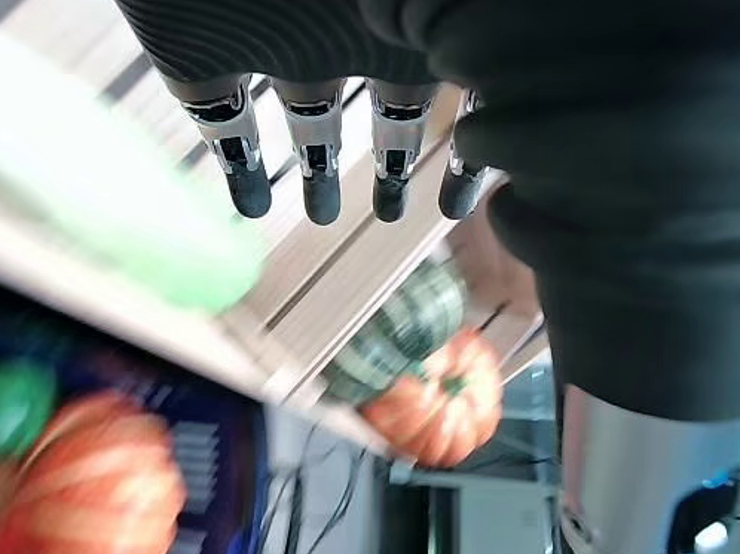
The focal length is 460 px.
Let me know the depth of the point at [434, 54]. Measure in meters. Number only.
0.063

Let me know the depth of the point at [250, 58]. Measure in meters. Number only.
0.086

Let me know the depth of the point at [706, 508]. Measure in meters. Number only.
0.070

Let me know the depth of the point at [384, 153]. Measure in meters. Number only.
0.158

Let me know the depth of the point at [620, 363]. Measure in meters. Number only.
0.065

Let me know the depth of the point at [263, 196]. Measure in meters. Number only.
0.174

